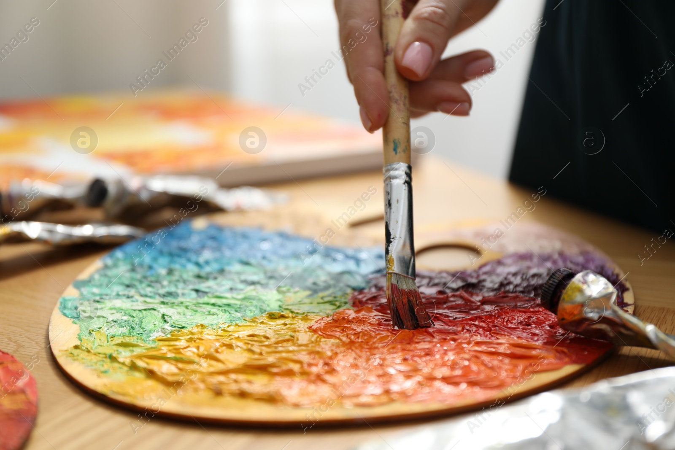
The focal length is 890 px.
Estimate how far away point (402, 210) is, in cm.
43.5
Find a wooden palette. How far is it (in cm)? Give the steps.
Location: (256, 405)
Edge pixels: (53, 353), (633, 296)
Size in the image = √((633 - 53)² + (353 - 296)²) = 583 px
True size ≈ 25.6 cm
Depth = focal length · true size / size in the image = 890 · 25.6 / 583 = 39.1 cm
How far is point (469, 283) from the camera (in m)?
0.472
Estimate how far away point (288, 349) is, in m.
0.399
